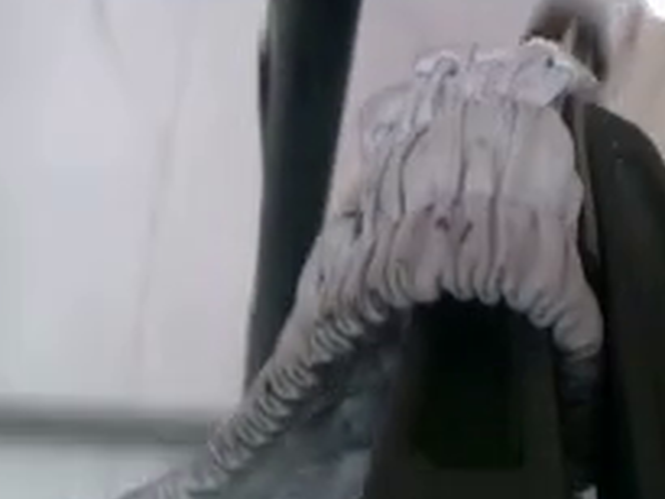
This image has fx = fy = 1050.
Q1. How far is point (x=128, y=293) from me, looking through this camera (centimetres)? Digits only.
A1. 88.4

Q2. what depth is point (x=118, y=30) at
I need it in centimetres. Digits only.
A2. 100.8

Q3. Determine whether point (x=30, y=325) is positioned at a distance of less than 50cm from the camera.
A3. nope

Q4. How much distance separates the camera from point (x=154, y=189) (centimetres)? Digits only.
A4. 93.1

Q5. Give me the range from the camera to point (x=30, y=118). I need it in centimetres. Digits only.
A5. 95.2

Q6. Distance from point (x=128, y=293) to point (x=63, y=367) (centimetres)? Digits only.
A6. 8.1

